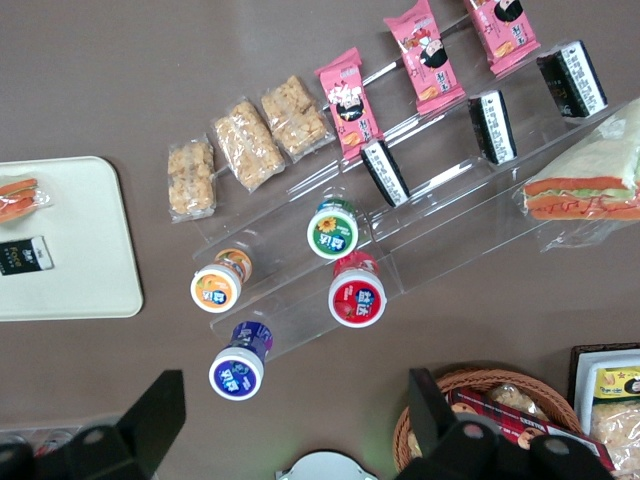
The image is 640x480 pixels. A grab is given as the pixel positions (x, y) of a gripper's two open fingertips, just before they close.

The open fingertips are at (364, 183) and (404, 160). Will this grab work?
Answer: Yes

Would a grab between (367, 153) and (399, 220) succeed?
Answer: No

